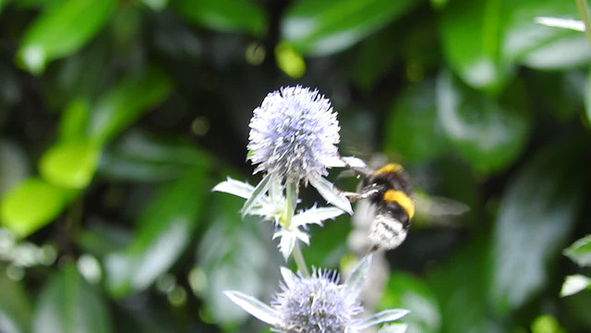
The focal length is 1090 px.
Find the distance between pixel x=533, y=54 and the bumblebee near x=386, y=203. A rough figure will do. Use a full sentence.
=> The straight-line distance between pixel x=533, y=54 and the bumblebee near x=386, y=203 is 6 in.
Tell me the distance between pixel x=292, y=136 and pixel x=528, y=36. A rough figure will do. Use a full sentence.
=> The 3D distance between pixel x=292, y=136 and pixel x=528, y=36 comes to 7 in.
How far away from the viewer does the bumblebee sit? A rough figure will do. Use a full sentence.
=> Relative to the camera, the bumblebee sits at a depth of 10 in.
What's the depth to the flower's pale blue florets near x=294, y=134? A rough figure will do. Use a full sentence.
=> In this image, the depth of the flower's pale blue florets near x=294, y=134 is roughly 9 in.
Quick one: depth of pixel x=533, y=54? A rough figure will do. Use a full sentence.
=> The z-distance from the camera to pixel x=533, y=54 is 15 in.
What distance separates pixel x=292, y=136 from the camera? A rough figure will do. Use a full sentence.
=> Judging by eye, pixel x=292, y=136 is 9 in from the camera.
